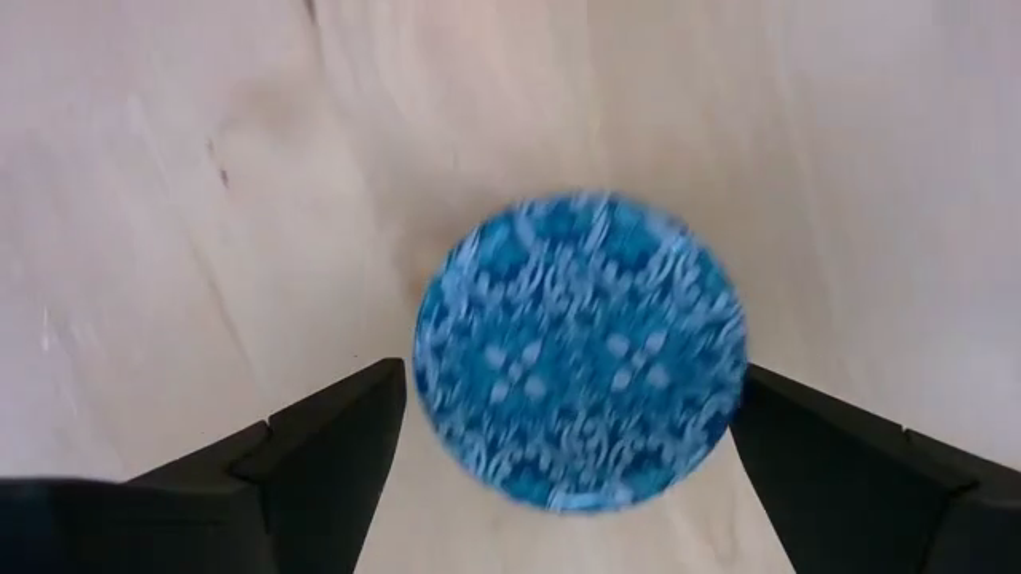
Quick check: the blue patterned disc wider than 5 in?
no
